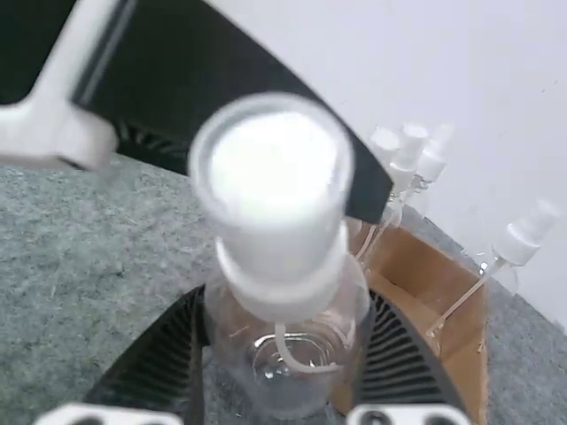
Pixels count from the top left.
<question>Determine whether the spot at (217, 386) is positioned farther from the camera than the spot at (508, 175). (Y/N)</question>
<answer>N</answer>
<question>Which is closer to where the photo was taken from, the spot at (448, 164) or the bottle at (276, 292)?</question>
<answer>The bottle at (276, 292).</answer>
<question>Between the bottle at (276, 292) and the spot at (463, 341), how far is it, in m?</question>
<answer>approx 0.257 m</answer>
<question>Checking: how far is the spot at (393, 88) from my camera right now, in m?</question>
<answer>The depth is 0.495 m.</answer>
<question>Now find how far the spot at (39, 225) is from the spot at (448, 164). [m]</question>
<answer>Looks like 0.407 m.</answer>
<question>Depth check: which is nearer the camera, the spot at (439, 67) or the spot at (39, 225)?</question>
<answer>Looks like the spot at (39, 225).</answer>
